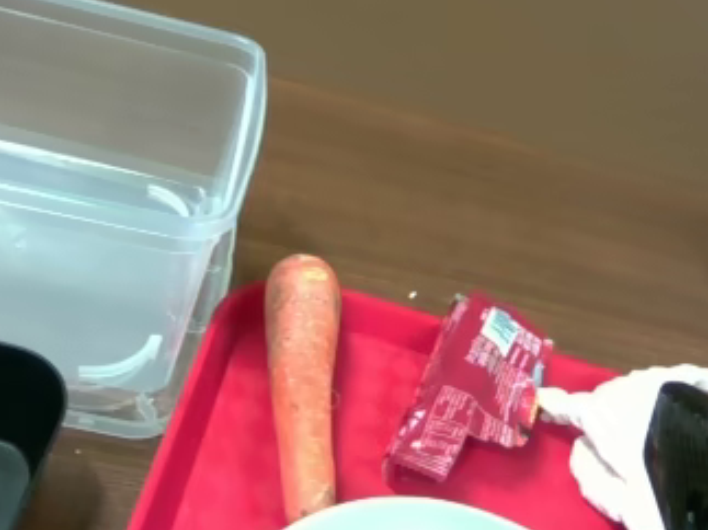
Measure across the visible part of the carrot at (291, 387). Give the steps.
True size: about 2.5 cm
Edges: (270, 387), (329, 387)
Size in the image = 329 - 270 = 59 px
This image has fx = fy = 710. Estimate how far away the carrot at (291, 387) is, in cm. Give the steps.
Distance = focal length * true size / size in the image = 710 * 2.5 / 59 = 30.1 cm
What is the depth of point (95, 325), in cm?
32.6
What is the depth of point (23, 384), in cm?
25.3
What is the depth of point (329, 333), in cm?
31.4
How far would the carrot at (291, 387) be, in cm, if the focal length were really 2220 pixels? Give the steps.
Distance = focal length * true size / size in the image = 2220 * 2.5 / 59 = 94.1 cm
